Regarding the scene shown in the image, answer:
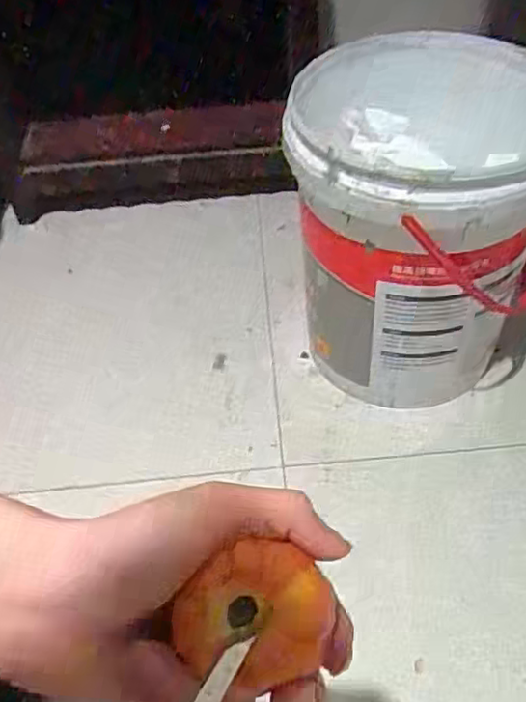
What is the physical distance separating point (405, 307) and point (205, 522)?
1.799ft

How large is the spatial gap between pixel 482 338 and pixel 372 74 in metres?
0.352

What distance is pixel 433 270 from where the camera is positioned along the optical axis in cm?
68.8

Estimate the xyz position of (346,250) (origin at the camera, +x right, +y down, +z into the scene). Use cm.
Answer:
(9.0, -10.8, 71.6)

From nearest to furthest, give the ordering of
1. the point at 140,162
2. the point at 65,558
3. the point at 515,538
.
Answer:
the point at 65,558 < the point at 515,538 < the point at 140,162

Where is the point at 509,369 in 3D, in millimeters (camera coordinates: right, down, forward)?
(347, 26, 915)

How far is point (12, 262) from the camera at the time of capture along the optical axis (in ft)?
3.920

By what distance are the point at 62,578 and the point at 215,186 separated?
102.6cm

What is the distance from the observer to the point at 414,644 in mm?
677

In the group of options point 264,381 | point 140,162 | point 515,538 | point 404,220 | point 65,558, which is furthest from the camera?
point 140,162

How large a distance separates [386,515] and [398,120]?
499mm

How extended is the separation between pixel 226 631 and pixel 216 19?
73.5cm

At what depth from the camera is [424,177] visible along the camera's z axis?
2.041ft

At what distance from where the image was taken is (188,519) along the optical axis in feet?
0.767

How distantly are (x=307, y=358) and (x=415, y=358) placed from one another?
0.588 feet

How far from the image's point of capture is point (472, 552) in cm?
73.7

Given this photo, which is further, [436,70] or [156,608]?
[436,70]

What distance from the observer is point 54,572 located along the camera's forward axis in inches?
8.82

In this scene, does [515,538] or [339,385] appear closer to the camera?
[515,538]

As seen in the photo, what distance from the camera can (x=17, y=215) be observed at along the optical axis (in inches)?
47.89

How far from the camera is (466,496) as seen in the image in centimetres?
78.2

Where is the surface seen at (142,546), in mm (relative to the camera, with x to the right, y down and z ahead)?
(-42, 68, 229)
